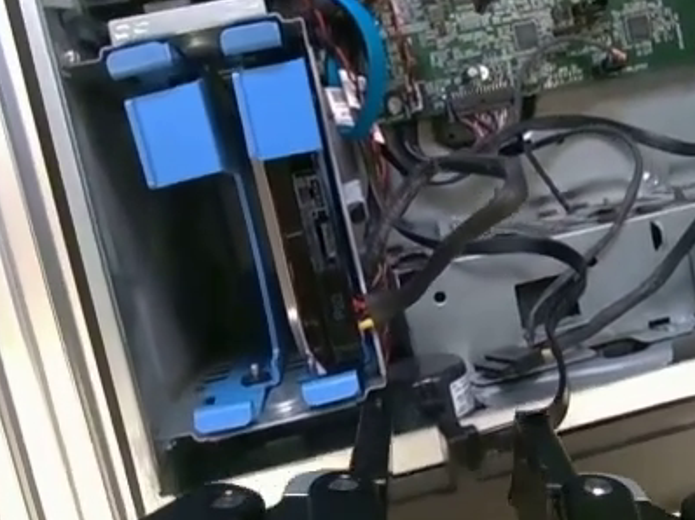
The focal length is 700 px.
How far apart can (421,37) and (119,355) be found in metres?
0.215

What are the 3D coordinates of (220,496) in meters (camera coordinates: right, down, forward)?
(-0.019, 0.036, 0.109)

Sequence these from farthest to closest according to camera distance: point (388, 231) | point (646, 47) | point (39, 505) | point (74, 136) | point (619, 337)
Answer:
point (39, 505)
point (646, 47)
point (619, 337)
point (388, 231)
point (74, 136)

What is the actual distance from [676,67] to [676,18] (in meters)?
0.025

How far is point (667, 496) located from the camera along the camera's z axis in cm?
19.9

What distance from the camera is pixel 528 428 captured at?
0.485ft

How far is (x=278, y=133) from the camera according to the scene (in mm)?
198

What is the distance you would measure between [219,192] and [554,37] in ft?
0.599

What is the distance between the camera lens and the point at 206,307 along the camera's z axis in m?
0.312

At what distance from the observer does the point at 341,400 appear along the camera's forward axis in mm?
206

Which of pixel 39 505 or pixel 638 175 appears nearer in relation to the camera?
pixel 638 175

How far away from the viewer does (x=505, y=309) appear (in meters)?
0.263

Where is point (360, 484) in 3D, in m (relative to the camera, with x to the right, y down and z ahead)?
(0.002, 0.036, 0.114)

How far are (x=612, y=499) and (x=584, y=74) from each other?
27.6cm

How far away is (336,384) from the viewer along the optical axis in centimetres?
20.1

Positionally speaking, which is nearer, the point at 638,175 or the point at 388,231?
the point at 388,231

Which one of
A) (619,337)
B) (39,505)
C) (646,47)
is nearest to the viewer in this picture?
(619,337)

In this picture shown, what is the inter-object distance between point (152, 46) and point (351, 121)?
104mm

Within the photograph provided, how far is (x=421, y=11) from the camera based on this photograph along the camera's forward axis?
12.94 inches

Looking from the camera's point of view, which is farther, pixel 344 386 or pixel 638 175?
pixel 638 175

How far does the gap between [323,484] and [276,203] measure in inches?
4.20

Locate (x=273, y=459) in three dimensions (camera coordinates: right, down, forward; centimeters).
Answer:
(-2.0, 5.6, 19.7)

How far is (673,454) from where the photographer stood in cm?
19.7
